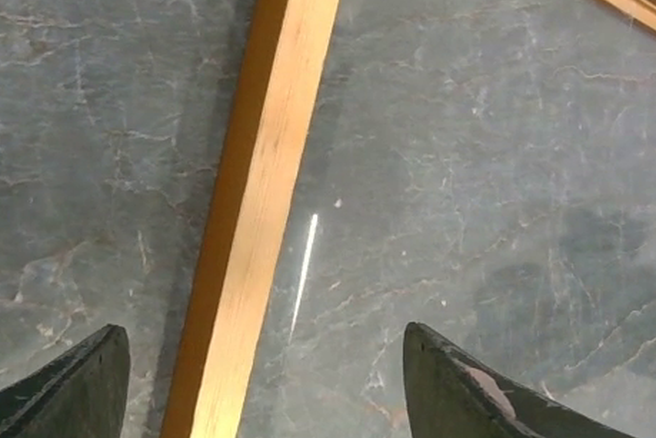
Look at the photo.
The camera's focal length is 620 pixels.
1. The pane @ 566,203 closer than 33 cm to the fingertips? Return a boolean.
true
